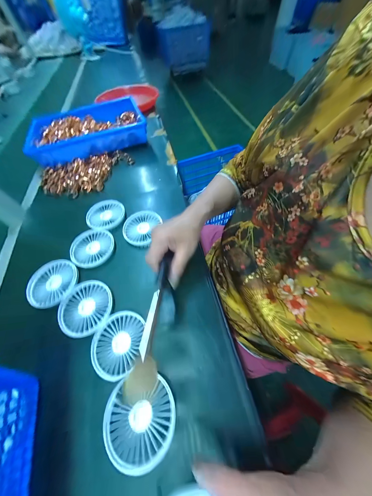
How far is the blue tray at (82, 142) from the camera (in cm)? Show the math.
Edge pixels: (23, 147), (145, 118)
Physical span ≈ 43.9 cm
Span in pixels = √((145 − 23)² + (147 − 118)²) = 125 px
Focal length ≈ 160 px
Distance from the camera = focal length × physical span / span in pixels = 160 × 43.9 / 125 = 56.2 cm
